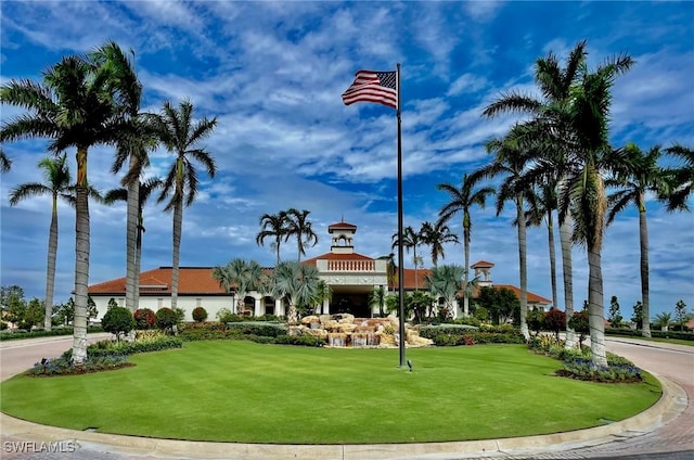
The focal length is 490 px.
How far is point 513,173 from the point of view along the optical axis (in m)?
33.8

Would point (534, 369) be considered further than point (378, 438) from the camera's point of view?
Yes

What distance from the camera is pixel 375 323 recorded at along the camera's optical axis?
123 ft

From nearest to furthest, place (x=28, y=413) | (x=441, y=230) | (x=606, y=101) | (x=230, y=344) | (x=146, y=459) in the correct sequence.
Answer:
1. (x=146, y=459)
2. (x=28, y=413)
3. (x=606, y=101)
4. (x=230, y=344)
5. (x=441, y=230)

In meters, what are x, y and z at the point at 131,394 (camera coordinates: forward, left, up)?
(12.77, 5.61, -4.28)

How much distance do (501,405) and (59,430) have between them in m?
9.22

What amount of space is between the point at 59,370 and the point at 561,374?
17.0 metres

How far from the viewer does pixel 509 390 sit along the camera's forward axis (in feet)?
42.0

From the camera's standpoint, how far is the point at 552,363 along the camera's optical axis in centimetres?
2009

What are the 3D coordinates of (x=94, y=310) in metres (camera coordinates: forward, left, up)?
(52.72, 27.13, -8.69)

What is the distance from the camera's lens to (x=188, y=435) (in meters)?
8.81

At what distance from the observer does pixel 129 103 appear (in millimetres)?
23766

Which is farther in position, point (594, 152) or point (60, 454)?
point (594, 152)

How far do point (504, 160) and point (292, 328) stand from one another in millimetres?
18311

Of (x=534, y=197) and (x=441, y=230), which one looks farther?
(x=441, y=230)

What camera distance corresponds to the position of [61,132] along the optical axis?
62.3ft

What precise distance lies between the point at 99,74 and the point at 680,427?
20805 mm

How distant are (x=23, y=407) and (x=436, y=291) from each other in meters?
42.2

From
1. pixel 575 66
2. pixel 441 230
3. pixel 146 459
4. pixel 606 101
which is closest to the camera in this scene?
pixel 146 459

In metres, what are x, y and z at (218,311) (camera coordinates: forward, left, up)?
(53.31, 13.98, -8.91)

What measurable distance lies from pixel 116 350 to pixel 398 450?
16840 millimetres

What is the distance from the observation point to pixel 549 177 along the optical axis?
23219 millimetres

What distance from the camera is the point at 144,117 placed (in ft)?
73.3
